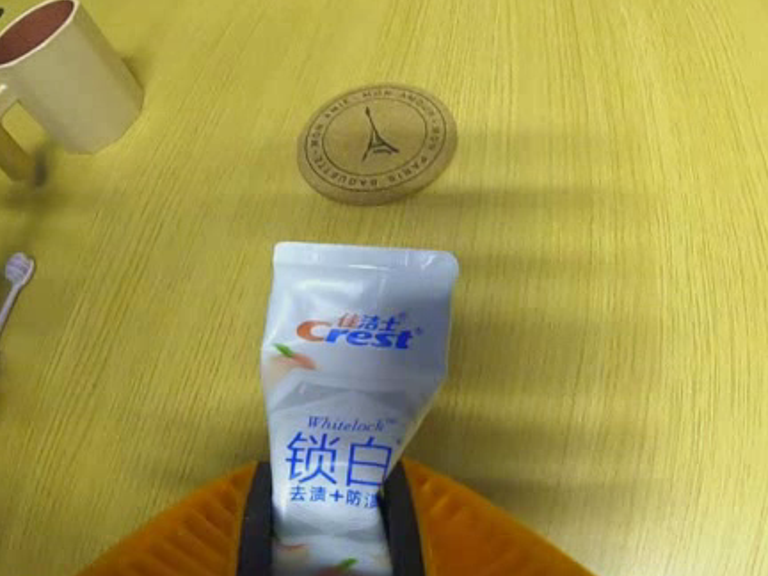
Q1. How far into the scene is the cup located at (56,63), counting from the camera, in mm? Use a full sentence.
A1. The camera sees the cup located at (56,63) at a depth of 326 mm.

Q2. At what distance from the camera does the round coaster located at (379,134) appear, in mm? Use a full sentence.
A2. The round coaster located at (379,134) has a depth from the camera of 328 mm.

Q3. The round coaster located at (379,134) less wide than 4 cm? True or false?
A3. false

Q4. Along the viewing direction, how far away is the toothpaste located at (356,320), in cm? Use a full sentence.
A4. The range from the camera to the toothpaste located at (356,320) is 13.8 cm.

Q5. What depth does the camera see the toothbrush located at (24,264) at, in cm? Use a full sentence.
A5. The toothbrush located at (24,264) appears at a camera distance of 33.5 cm.

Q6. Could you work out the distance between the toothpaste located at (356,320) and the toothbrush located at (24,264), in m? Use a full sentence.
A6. The vector from the toothpaste located at (356,320) to the toothbrush located at (24,264) has a length of 0.281 m.

